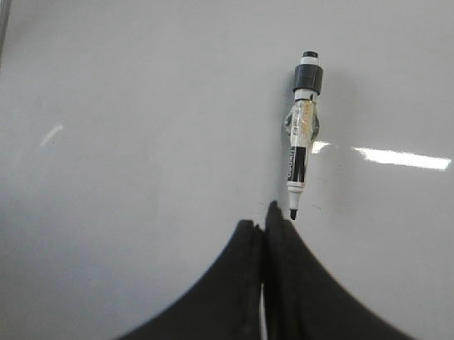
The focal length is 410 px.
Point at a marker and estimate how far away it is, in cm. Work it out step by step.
Location: (301, 119)
Endpoints: (295, 218), (307, 51)
Apparent size = sqrt((307 - 295)^2 + (218 - 51)^2) = 167 px
Physical size: about 14.1 cm
Depth = focal length * physical size / apparent size = 410 * 14.1 / 167 = 34.6 cm
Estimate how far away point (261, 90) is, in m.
0.369
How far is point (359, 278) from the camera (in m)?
0.350
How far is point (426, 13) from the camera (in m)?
0.365
